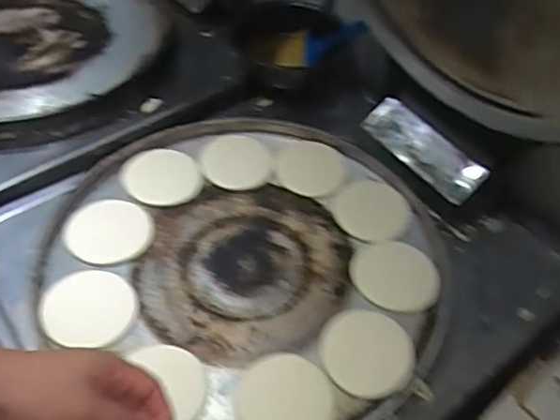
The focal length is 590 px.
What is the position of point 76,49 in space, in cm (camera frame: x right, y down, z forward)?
(-34.3, -27.2, 100.6)

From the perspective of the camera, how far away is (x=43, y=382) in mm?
435

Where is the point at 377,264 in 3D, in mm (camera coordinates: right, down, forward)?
(130, 73, 776)

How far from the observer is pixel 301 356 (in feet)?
2.23

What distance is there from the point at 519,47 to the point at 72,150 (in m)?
0.66

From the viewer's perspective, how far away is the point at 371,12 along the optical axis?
40.16 inches

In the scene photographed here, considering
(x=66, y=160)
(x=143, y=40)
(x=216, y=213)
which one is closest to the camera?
(x=216, y=213)

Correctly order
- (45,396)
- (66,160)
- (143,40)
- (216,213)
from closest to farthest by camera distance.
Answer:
(45,396) < (216,213) < (66,160) < (143,40)

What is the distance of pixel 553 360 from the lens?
28.04 inches

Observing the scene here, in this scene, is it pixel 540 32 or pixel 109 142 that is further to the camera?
pixel 109 142

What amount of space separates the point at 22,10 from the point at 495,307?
3.148 feet

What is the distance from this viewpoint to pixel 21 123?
2.962 feet

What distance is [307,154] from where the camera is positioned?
2.886ft

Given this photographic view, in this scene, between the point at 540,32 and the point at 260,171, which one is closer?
the point at 540,32

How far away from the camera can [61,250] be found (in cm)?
77.6

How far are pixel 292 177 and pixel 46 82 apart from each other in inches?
17.20

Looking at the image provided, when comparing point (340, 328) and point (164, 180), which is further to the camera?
point (164, 180)

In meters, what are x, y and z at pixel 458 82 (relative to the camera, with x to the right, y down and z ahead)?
(0.236, -0.169, 0.766)

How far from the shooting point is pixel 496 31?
687mm

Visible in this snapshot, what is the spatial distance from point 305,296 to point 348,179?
0.653ft

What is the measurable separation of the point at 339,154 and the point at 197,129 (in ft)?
0.70

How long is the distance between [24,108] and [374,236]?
1.919 feet

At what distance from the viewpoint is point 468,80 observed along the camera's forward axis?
756 mm
